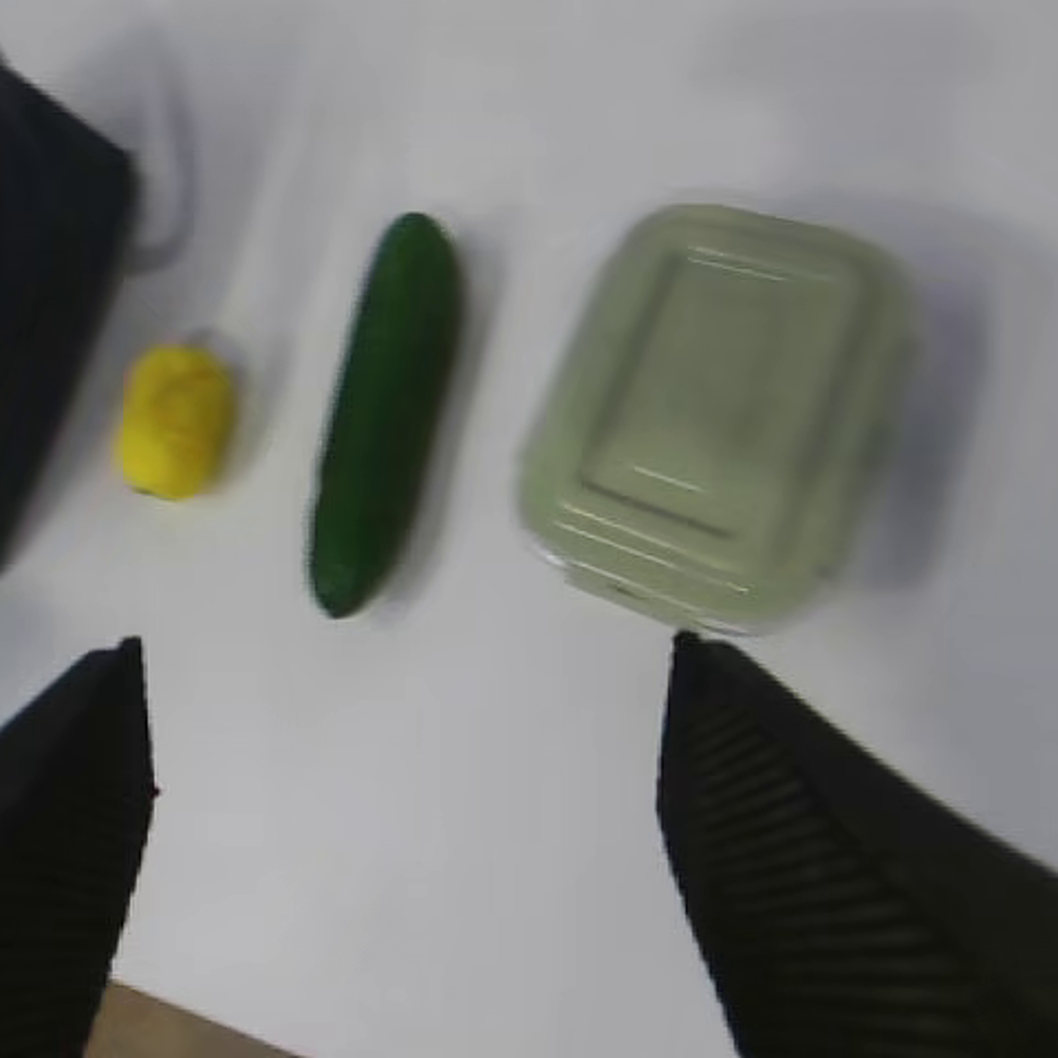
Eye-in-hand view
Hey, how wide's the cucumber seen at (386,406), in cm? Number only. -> 4.5
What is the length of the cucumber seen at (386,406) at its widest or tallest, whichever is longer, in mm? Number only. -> 168
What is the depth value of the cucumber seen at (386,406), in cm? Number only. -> 41.9
